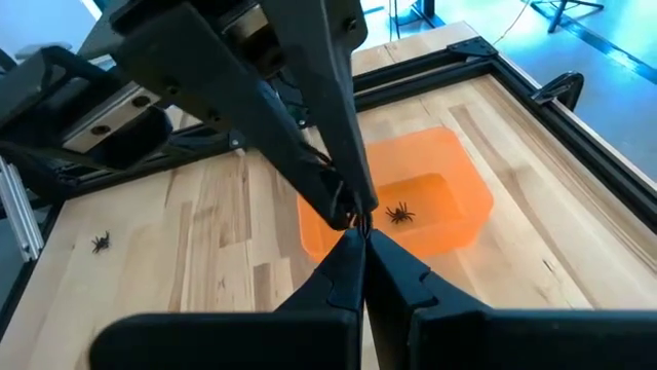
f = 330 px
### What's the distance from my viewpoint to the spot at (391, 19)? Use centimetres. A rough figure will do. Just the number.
250

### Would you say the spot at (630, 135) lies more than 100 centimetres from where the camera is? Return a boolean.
true

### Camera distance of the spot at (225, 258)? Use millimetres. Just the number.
407

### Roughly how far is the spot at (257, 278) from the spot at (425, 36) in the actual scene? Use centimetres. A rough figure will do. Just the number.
53

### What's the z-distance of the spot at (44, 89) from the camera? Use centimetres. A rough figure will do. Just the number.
11

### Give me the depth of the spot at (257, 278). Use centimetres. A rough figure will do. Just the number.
38

